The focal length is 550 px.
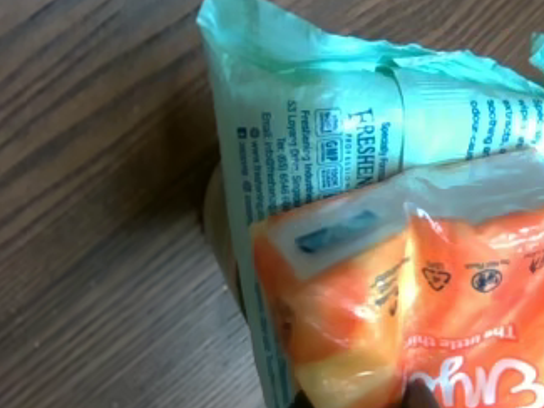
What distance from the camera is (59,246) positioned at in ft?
0.62

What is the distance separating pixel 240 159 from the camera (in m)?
0.09

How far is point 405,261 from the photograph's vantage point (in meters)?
0.08

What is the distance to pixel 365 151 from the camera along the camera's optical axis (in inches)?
3.42

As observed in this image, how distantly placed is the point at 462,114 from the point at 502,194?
0.01 metres

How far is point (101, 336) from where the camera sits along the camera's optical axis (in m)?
0.20

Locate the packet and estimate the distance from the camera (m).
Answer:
[432,258], 0.079 m

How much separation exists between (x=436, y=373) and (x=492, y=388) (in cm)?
1.2

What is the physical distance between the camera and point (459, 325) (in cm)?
8.4

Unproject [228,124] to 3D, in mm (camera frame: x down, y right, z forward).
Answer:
(-13, -7, 91)

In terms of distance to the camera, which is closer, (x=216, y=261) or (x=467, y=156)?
(x=467, y=156)

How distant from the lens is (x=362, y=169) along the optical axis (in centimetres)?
8.8

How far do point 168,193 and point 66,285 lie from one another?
0.05 m

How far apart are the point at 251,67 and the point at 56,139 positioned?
4.44 inches

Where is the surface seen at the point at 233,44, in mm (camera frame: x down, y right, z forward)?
(-25, -6, 88)

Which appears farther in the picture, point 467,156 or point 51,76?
point 51,76

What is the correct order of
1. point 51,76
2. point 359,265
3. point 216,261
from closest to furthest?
point 359,265, point 51,76, point 216,261

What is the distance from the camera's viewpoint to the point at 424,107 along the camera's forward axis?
0.09 m
